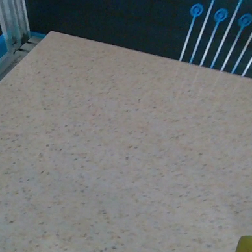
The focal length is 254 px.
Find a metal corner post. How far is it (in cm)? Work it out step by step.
Location: (12, 19)
Edges: (0, 26), (27, 20)
Size in pixels = √((27 − 0)² + (26 − 20)²) = 28 px
True size ≈ 5.2 cm
Depth = focal length × true size ÷ size in pixels = 254 × 5.2 ÷ 28 = 47.2 cm
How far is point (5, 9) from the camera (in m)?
0.457
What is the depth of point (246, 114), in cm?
37.4
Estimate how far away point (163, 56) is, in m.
0.461
